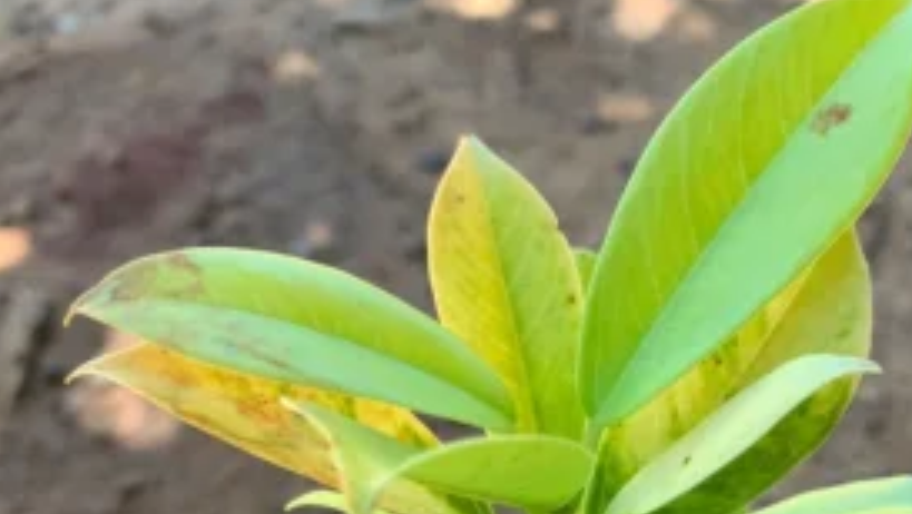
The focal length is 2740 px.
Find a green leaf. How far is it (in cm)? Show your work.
Pixel: (298, 328)
Endpoints: (105, 278), (509, 398)
Span in pixels = √((509 - 105)² + (398 - 278)²) = 421 px
Real span ≈ 10.1 cm
Depth = focal length · real span / span in pixels = 2740 · 10.1 / 421 = 65.7 cm
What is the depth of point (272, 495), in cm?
124.3
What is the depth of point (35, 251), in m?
1.337
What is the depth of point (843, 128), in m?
0.651
